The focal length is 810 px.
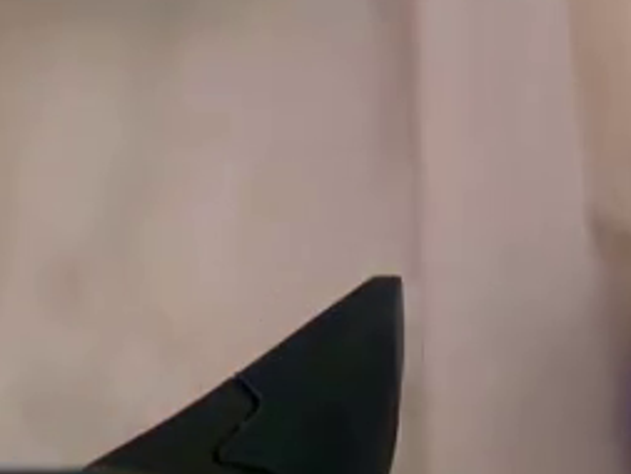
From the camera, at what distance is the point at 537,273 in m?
0.211

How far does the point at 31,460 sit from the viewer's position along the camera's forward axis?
0.186m

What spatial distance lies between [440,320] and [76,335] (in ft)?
0.278

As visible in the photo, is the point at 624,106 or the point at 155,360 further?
the point at 624,106

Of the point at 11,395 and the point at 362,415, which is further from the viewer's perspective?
the point at 11,395

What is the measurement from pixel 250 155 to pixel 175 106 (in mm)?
24

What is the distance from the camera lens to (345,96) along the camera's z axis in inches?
8.98

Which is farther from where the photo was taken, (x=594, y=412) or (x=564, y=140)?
(x=564, y=140)

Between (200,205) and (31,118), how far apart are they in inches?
1.89

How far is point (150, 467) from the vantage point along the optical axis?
6.5 centimetres

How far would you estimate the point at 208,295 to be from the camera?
203 millimetres

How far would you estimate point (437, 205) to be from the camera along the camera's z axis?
21.7 centimetres

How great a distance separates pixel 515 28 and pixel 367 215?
8.2 cm

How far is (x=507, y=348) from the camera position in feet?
0.666

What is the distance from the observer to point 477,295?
0.208 m

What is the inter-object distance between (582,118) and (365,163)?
0.069 meters

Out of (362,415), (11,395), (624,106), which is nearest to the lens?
(362,415)

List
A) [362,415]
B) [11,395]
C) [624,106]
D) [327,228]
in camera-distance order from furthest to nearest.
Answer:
1. [624,106]
2. [327,228]
3. [11,395]
4. [362,415]

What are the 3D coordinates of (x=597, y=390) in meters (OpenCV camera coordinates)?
(0.072, 0.039, 0.200)

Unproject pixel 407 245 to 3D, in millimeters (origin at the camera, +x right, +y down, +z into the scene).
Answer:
(25, 2, 212)

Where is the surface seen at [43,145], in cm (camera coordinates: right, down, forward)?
(-6.6, -2.3, 21.5)

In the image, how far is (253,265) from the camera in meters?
0.207
